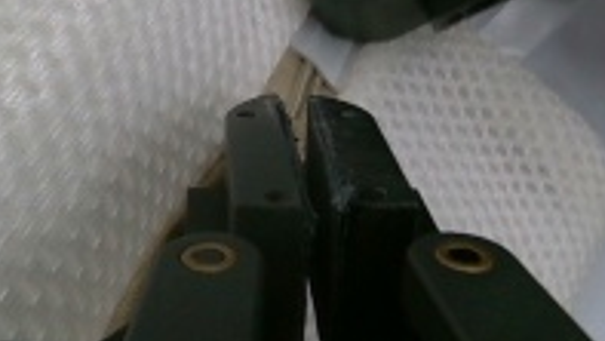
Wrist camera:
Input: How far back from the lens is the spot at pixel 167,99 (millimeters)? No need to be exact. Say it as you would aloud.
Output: one hundred seventeen millimetres
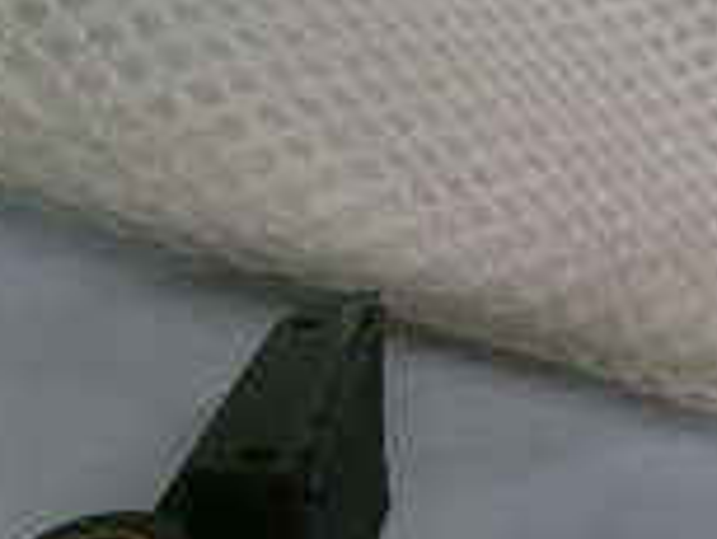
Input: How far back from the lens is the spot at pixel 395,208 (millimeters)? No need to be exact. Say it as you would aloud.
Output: one hundred thirty-nine millimetres
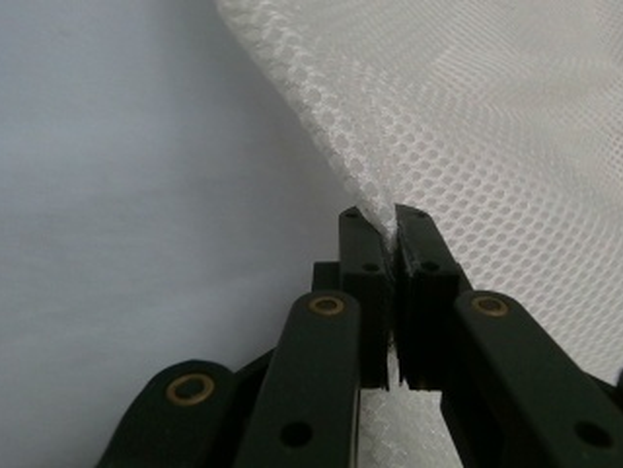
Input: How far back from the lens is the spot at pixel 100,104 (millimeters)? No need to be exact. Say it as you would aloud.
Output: one hundred twenty millimetres
